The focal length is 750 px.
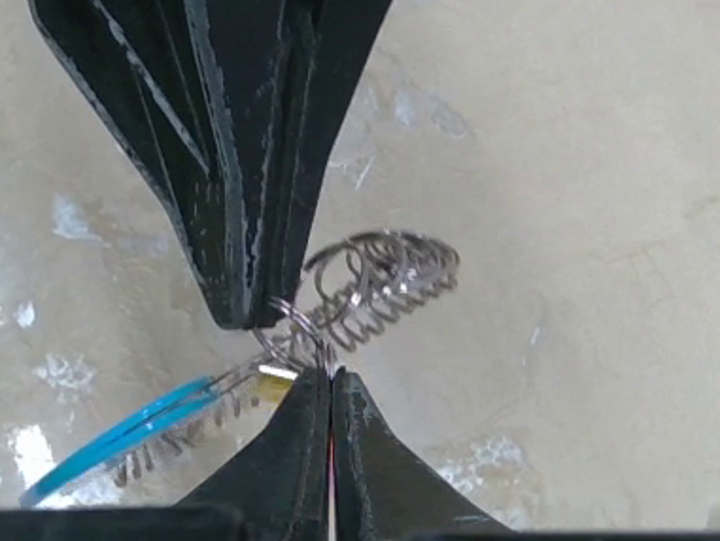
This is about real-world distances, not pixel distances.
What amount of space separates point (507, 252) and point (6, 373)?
0.24 meters

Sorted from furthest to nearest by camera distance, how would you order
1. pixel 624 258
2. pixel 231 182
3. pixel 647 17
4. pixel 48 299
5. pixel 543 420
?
pixel 647 17
pixel 624 258
pixel 543 420
pixel 48 299
pixel 231 182

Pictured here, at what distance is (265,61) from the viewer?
0.12 m

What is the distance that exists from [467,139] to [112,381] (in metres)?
0.21

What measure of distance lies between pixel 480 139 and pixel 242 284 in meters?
0.26

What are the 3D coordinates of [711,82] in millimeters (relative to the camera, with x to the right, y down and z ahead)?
(190, -101, 408)

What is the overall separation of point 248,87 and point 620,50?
33.5cm

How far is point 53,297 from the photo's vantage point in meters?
0.33

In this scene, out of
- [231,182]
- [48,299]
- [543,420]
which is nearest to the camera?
[231,182]

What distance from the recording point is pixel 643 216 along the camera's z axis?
1.265ft

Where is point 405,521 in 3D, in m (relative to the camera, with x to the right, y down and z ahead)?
(0.005, 0.026, 0.076)

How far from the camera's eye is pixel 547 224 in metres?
0.38

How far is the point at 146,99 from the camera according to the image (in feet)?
0.50

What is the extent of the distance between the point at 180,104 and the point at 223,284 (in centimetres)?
3.6

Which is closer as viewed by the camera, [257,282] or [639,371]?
[257,282]

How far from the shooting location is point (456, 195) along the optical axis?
37.1 centimetres

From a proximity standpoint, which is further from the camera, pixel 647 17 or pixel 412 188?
pixel 647 17

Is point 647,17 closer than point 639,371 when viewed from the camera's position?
No

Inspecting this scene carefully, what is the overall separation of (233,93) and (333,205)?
240mm

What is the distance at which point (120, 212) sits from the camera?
343mm

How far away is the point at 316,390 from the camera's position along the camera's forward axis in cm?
13.0

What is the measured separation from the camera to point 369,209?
363 millimetres

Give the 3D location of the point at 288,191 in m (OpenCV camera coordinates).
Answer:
(-0.014, -0.015, 0.141)
